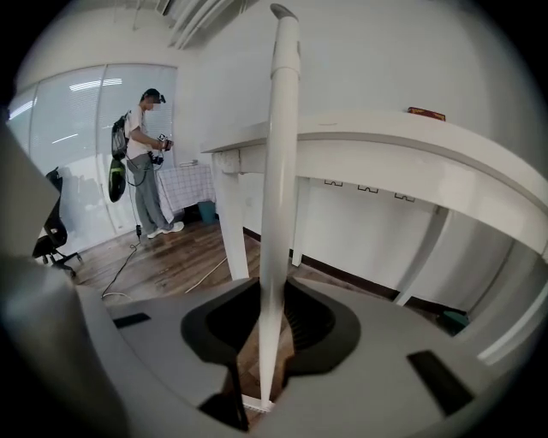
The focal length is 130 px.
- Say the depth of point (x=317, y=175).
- Around 156 mm.
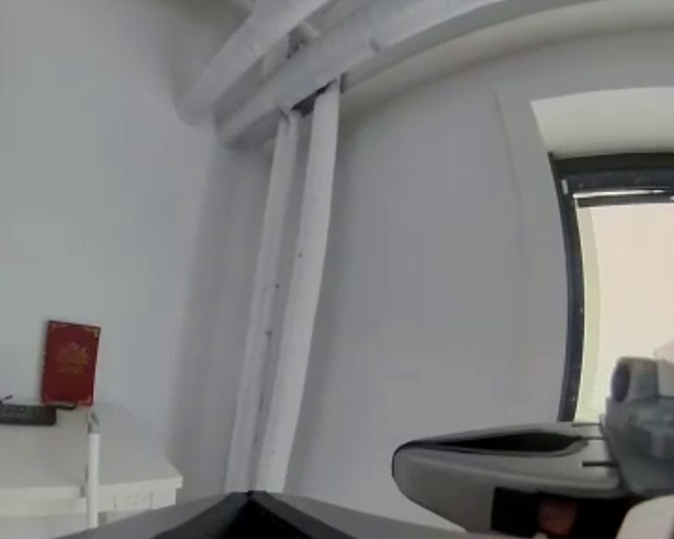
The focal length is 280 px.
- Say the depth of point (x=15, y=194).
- Around 546 mm.
